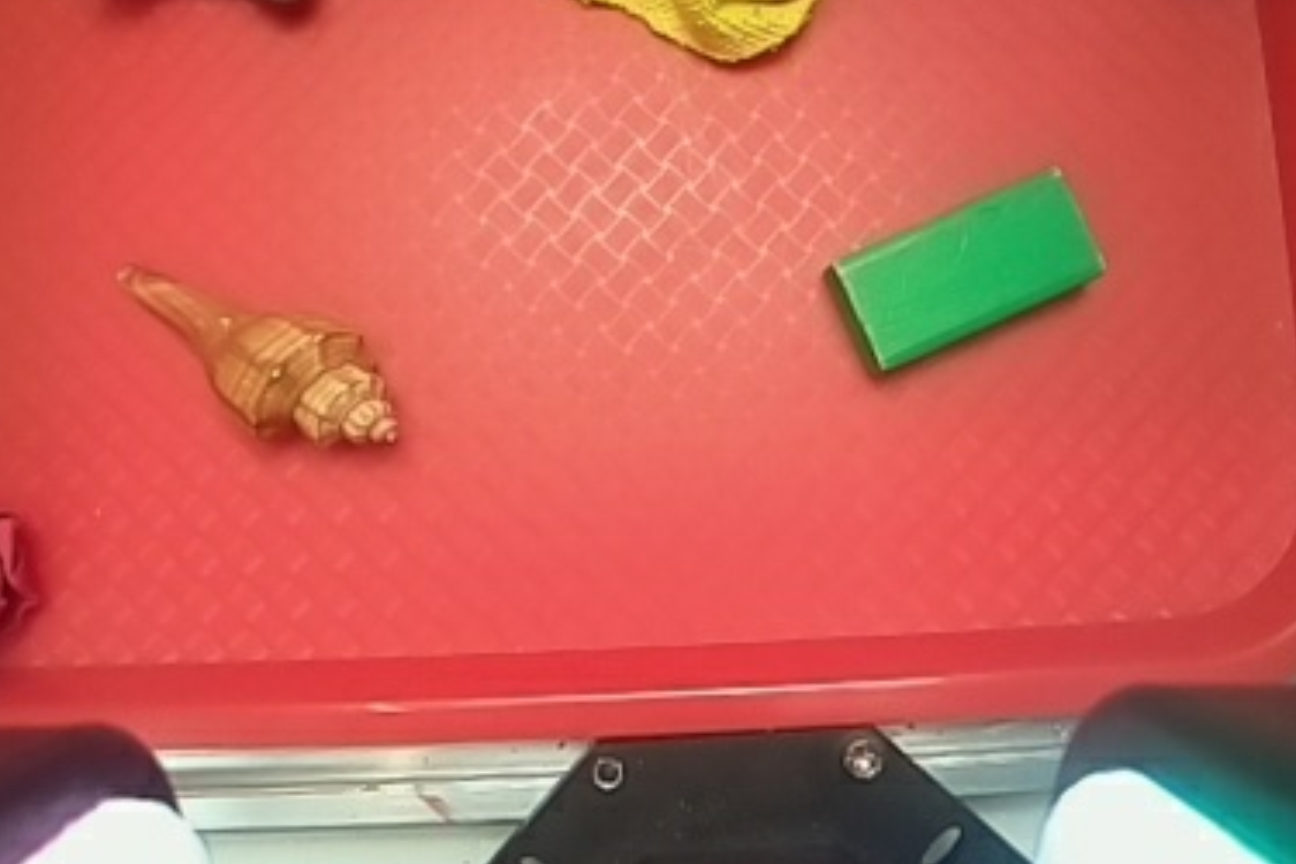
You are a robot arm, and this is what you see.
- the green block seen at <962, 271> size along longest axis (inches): 2.6
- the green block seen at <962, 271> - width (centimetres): 3.0
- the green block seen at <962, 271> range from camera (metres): 0.280
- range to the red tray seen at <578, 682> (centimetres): 27.3
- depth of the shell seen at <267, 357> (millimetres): 279
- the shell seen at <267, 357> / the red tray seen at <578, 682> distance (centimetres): 10.9
